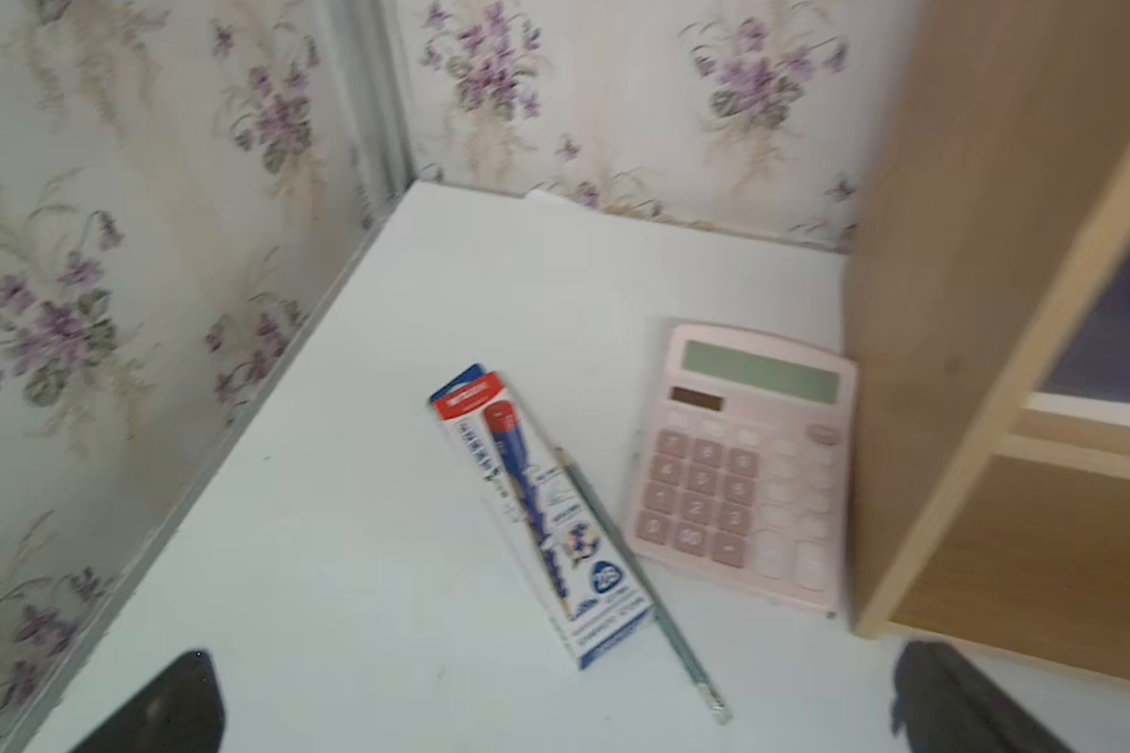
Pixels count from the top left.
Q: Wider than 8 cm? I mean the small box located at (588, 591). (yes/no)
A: No.
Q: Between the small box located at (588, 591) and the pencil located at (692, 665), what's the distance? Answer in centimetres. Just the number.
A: 6.3
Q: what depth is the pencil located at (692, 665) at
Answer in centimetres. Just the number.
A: 36.2
